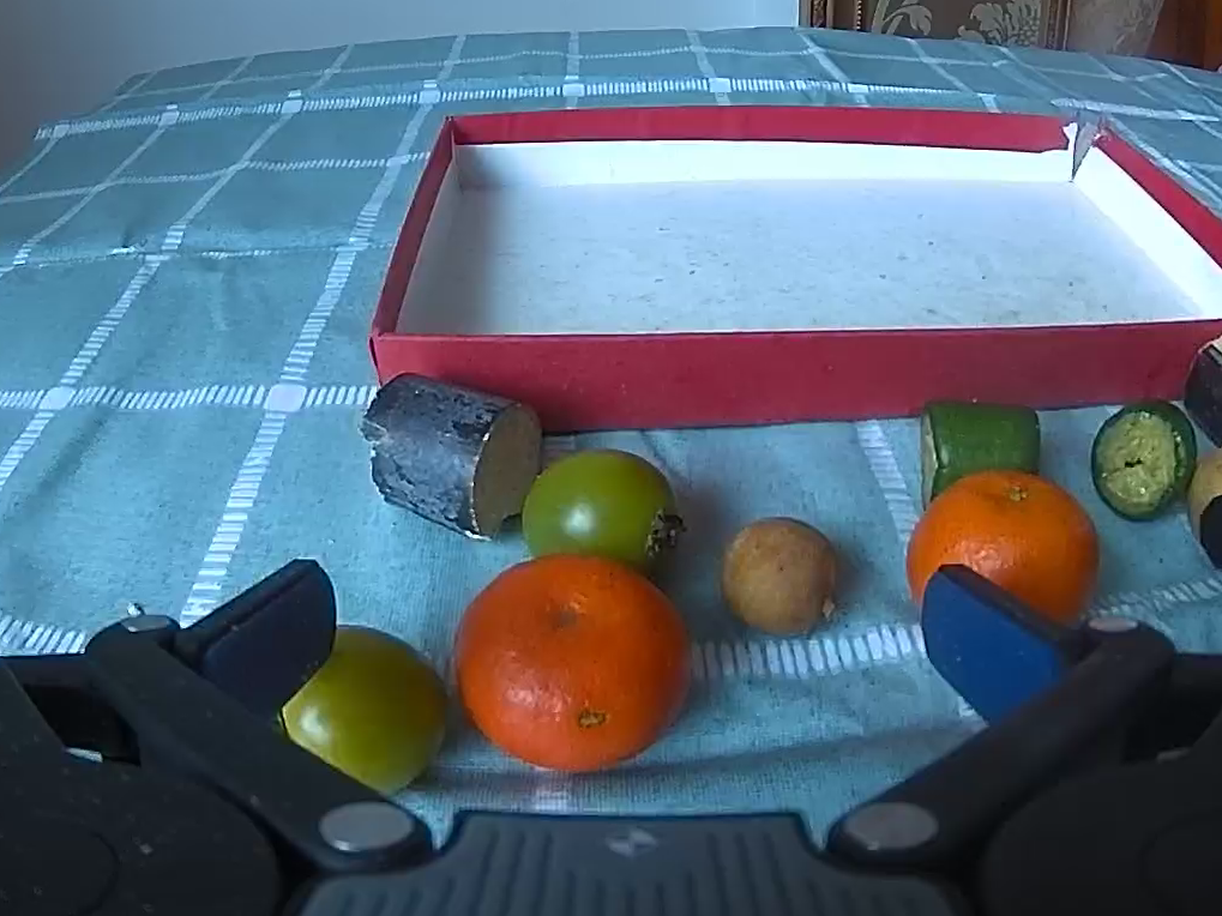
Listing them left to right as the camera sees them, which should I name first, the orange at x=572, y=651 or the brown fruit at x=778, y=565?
The orange.
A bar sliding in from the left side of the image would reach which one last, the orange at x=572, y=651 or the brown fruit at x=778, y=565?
The brown fruit.
